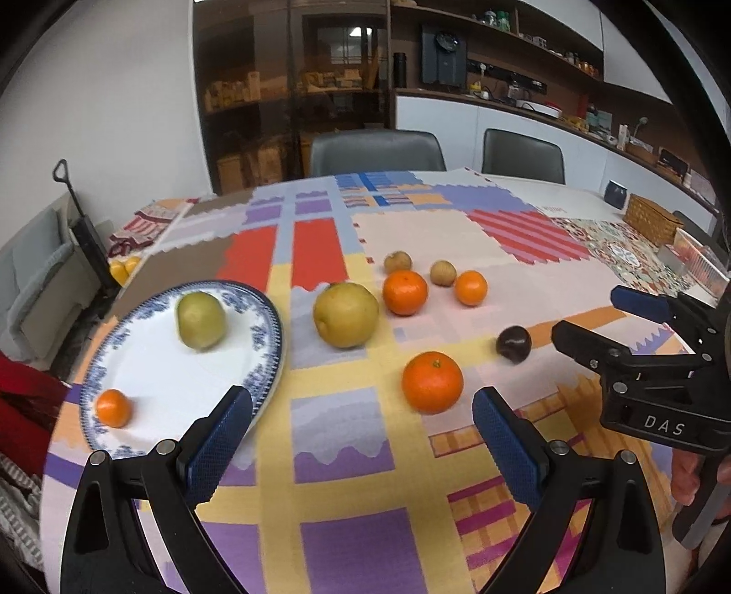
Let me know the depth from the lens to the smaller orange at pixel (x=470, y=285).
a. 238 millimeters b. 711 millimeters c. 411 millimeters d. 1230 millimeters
a
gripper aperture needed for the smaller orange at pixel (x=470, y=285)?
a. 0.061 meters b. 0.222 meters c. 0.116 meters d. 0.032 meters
d
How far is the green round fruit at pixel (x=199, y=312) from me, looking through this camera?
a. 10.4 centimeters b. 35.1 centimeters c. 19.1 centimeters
c
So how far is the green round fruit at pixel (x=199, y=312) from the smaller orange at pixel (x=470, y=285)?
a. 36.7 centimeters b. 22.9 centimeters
b
